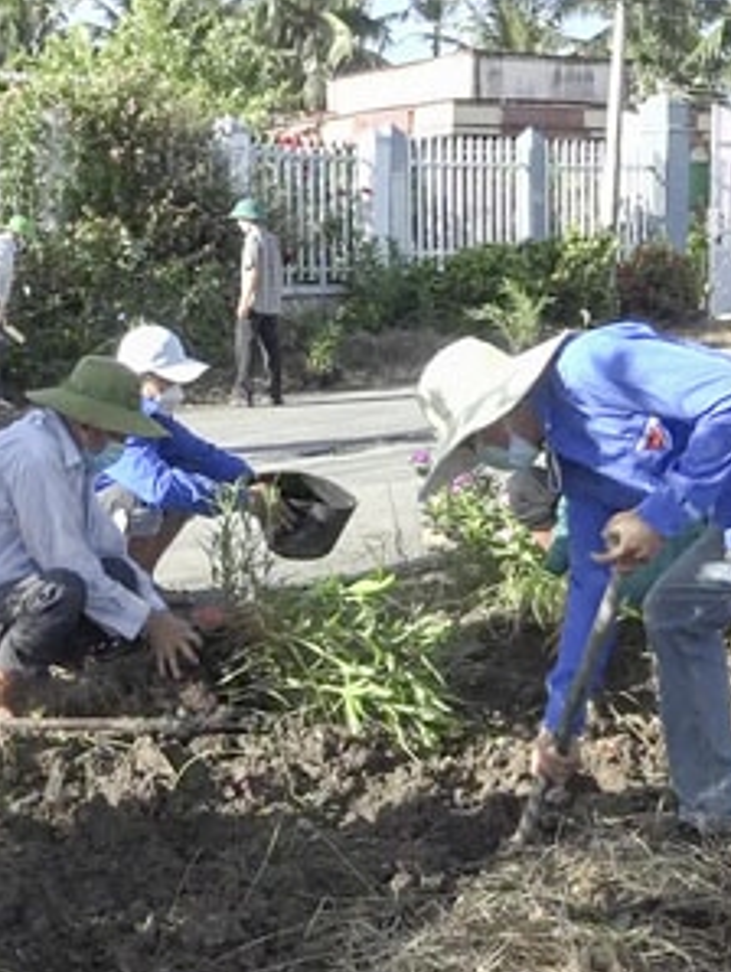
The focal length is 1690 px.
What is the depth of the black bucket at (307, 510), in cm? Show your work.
Edge pixels: (260, 472), (329, 554)
Actual span ≈ 31.5 cm
Span in pixels = √((329 − 260)² + (554 − 472)²) = 107 px
Depth = focal length × actual span ÷ span in pixels = 1690 × 31.5 ÷ 107 = 497.5 cm
